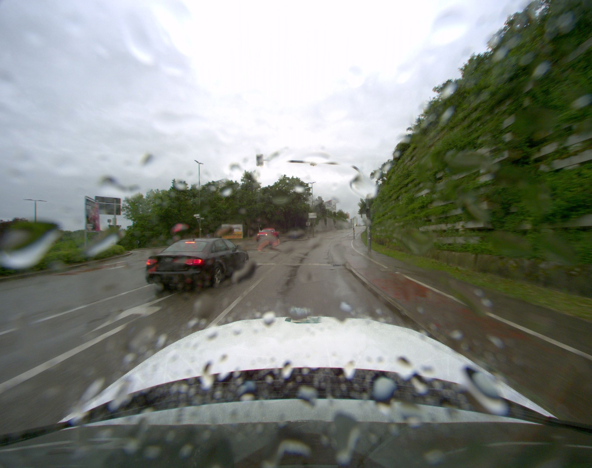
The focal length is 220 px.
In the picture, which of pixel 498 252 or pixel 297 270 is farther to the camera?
pixel 297 270

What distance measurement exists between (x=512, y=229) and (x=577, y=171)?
6.50 feet

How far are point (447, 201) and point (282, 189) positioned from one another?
43.8m

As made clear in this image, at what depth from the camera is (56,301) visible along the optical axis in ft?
16.9

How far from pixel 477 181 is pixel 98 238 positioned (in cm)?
2275

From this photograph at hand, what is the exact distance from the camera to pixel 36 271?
9.02 meters

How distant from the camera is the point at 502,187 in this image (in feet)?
24.1

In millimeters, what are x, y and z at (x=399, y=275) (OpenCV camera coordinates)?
(3145, 1338, 6993)

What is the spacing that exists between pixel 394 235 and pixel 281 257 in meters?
8.45

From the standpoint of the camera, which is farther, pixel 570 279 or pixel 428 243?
pixel 428 243

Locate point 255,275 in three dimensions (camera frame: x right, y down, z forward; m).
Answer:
(-1.65, 1.54, 8.12)

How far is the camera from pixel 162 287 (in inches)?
210

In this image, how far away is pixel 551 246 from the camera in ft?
17.1

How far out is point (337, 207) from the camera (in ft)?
133

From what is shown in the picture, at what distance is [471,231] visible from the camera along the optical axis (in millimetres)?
8031

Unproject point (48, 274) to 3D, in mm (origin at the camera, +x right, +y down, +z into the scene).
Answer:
(-10162, 1671, 8965)

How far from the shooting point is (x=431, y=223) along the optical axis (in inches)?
427

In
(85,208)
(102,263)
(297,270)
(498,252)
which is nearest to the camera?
(498,252)

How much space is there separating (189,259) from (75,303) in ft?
8.15

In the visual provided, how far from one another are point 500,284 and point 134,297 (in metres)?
8.92

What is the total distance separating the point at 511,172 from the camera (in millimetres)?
7407

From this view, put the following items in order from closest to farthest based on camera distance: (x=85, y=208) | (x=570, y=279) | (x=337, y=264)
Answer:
1. (x=570, y=279)
2. (x=337, y=264)
3. (x=85, y=208)
